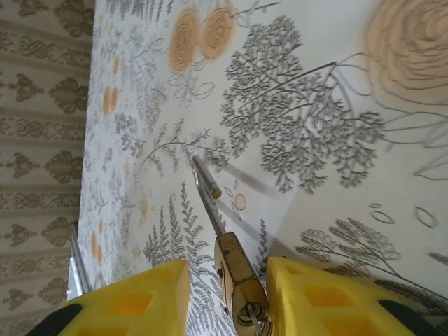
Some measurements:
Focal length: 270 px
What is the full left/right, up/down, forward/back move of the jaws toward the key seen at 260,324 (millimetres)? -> right: 10, down: 12 and back: 11
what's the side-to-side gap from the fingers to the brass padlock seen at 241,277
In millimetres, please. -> right: 4
